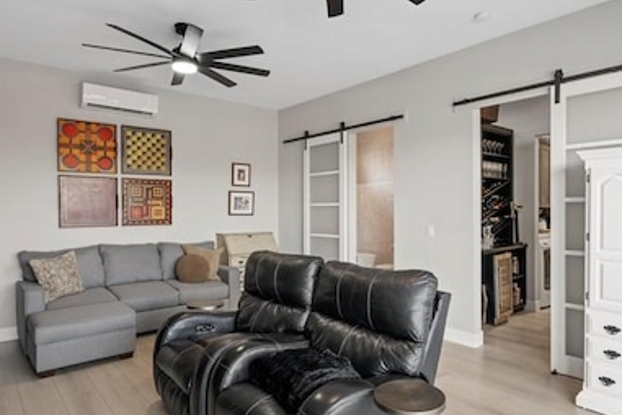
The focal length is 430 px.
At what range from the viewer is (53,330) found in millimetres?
3573

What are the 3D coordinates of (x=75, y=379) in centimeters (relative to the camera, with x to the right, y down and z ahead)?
(-184, 136, 353)

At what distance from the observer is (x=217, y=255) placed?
5.43 m

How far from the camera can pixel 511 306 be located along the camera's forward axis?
5081mm

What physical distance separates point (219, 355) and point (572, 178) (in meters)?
2.95

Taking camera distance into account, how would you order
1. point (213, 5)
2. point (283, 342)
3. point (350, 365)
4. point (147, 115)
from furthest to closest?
point (147, 115) > point (213, 5) > point (283, 342) > point (350, 365)

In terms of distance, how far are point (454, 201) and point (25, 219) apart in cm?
454

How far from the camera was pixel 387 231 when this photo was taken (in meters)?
6.33

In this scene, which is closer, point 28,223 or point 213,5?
point 213,5

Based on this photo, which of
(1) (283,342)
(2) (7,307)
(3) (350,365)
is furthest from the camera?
(2) (7,307)

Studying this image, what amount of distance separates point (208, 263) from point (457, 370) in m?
3.04

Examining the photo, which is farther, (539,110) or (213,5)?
(539,110)

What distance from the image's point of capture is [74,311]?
383cm

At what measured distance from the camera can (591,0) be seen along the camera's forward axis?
119 inches

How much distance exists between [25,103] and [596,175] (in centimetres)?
544

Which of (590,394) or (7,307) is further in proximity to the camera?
(7,307)

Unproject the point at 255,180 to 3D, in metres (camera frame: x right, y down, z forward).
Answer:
(-0.82, -0.42, 6.61)

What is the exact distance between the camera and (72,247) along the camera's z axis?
16.6ft

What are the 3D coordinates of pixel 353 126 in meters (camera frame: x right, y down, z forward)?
(0.57, -1.04, 5.42)

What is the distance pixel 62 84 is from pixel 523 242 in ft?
19.4

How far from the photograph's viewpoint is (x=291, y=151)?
21.6ft

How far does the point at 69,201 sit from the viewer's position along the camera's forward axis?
16.5ft

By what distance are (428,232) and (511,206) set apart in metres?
1.68
